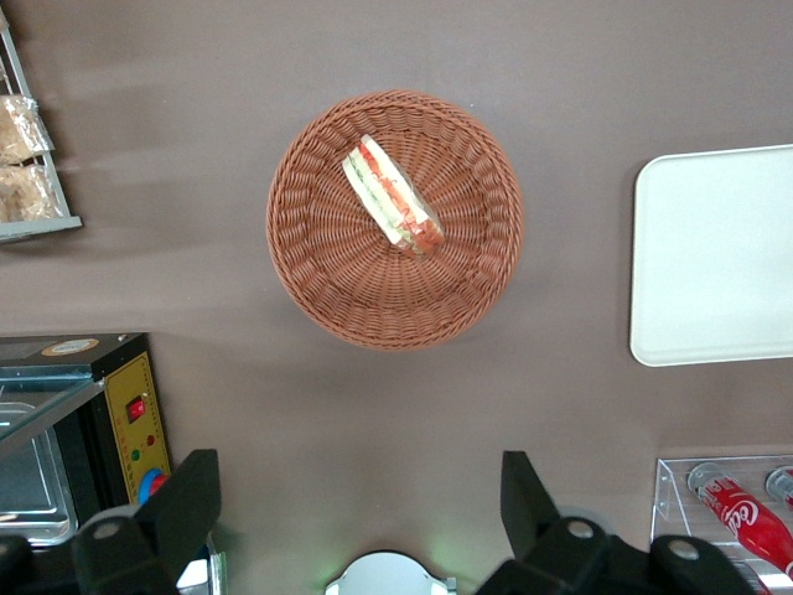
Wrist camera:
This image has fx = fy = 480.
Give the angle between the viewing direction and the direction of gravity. 14°
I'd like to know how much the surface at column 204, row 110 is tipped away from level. 0°
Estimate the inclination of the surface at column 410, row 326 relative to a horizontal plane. 49°
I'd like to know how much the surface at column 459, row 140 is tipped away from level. 61°
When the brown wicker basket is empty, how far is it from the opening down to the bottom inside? 2 inches
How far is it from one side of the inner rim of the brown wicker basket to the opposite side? 11 inches
